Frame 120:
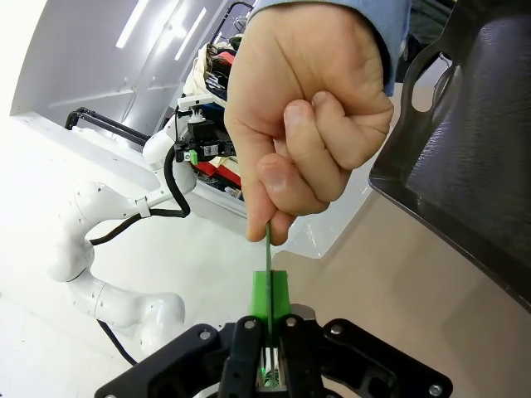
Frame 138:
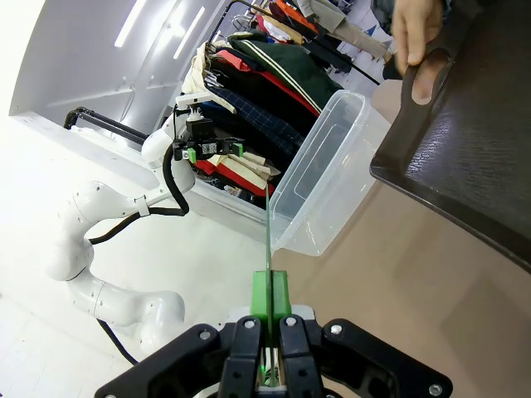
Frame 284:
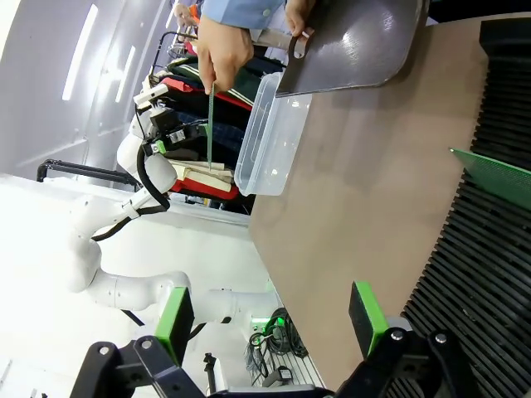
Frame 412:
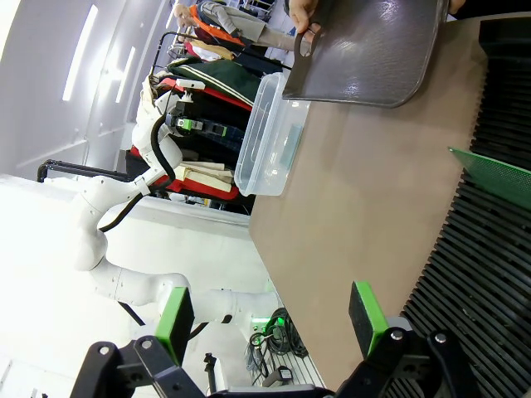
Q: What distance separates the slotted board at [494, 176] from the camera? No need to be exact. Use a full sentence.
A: Measured from the camera, the slotted board at [494, 176] is 19 cm away.
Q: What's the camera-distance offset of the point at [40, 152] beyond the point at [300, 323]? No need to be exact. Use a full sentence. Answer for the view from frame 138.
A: The camera's distance to the point at [40, 152] is greater than its distance to the point at [300, 323] by 144 cm.
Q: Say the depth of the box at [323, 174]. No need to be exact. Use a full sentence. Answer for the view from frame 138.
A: The camera is separated from the box at [323, 174] by 48 cm.
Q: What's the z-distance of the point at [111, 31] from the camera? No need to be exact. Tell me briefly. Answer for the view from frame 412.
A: The point at [111, 31] sits 324 cm from the camera.
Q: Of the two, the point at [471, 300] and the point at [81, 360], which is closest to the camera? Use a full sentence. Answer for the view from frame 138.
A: Of the point at [471, 300] and the point at [81, 360], the lower depth value goes to the point at [471, 300].
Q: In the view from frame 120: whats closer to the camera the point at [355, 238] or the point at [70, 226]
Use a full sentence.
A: Of the point at [355, 238] and the point at [70, 226], the lower depth value goes to the point at [355, 238].
